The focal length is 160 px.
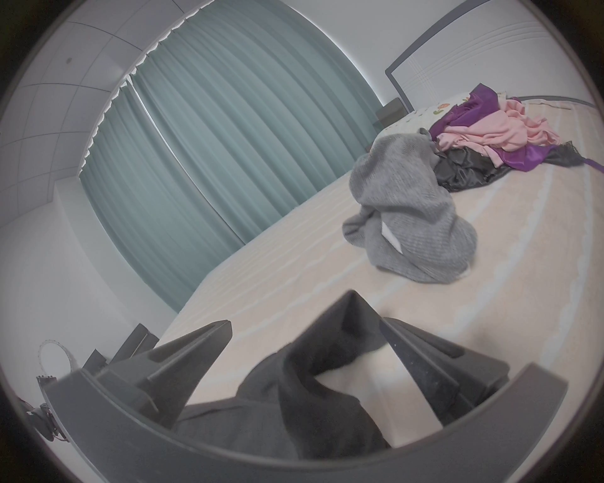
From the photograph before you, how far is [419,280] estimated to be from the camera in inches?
5.21

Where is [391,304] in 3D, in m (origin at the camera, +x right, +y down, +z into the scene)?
(0.090, 0.063, 0.143)

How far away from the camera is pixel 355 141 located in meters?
1.196

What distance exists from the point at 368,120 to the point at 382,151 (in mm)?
1409

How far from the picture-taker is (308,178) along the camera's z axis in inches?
50.07

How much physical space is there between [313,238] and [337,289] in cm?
21.3

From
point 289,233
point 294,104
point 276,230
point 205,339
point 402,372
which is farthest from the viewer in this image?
point 294,104

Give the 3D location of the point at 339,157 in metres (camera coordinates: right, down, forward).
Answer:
(0.308, -0.687, 1.212)

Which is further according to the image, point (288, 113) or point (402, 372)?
point (288, 113)

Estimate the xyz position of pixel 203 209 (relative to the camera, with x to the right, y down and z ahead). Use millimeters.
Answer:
(-891, -296, 1332)

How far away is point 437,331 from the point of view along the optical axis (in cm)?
9.5

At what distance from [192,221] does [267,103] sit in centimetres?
123.1

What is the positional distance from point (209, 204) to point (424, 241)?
155.4 cm

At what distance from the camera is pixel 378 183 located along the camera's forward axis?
0.174 m

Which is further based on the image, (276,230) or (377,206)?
(276,230)

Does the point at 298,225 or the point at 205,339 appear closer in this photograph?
the point at 205,339

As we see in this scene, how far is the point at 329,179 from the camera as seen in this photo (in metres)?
1.278

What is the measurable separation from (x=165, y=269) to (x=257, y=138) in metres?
1.758

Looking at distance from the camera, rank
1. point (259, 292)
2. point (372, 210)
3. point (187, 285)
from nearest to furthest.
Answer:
point (372, 210) < point (259, 292) < point (187, 285)

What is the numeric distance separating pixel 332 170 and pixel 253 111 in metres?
0.806

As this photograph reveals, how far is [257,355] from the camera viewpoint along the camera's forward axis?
19.3 cm

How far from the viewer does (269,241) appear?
718 mm

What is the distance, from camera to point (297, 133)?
1135 millimetres
